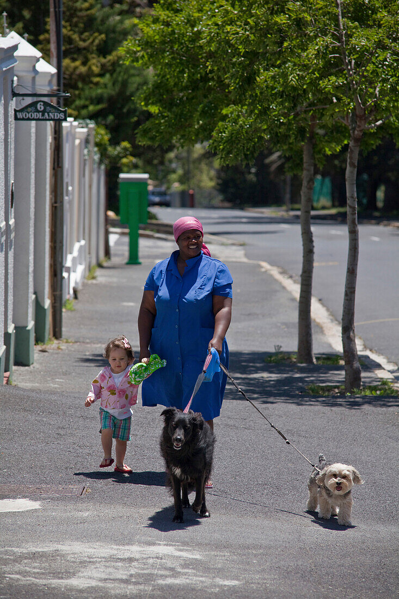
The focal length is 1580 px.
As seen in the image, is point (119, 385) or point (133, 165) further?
point (133, 165)

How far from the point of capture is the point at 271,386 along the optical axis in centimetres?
1867

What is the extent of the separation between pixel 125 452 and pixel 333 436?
2946 millimetres

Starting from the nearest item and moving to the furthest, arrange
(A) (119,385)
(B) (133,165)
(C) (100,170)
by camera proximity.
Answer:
(A) (119,385) < (C) (100,170) < (B) (133,165)

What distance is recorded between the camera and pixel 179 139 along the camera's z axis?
23.6 metres

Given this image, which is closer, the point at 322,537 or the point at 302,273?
the point at 322,537

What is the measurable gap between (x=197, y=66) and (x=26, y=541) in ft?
46.9

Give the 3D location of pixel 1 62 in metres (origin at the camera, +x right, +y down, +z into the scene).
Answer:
(-1.90, -2.27, 15.14)

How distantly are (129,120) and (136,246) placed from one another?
28.5m

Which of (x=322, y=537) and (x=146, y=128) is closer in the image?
(x=322, y=537)

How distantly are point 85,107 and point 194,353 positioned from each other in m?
64.5

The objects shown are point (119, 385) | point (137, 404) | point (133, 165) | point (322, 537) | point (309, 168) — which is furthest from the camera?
point (133, 165)

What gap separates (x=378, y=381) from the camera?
19312mm

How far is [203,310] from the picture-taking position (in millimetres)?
10320

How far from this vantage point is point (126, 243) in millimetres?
61344

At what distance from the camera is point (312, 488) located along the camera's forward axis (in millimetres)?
10219

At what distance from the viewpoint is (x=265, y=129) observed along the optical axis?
62.1 feet

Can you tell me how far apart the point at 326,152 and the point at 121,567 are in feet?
52.1

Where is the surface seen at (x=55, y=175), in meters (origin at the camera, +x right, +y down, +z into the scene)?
(-2.09, -1.81, 22.94)

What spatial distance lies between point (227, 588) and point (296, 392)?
10.6m

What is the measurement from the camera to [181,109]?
74.3ft

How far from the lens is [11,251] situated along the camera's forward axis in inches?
696

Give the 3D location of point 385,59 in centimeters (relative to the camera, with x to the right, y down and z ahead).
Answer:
(197, -255, 1672)
